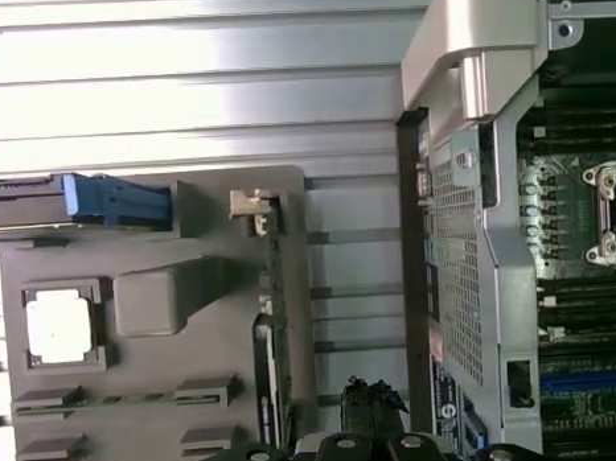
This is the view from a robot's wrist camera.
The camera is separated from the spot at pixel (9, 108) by 0.39 metres.
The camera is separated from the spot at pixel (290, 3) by 0.38 metres.
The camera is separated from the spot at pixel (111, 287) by 0.38 metres.
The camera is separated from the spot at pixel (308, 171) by 0.38 metres.
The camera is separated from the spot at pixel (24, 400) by 0.36 metres.
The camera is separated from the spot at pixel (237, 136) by 0.38 metres.
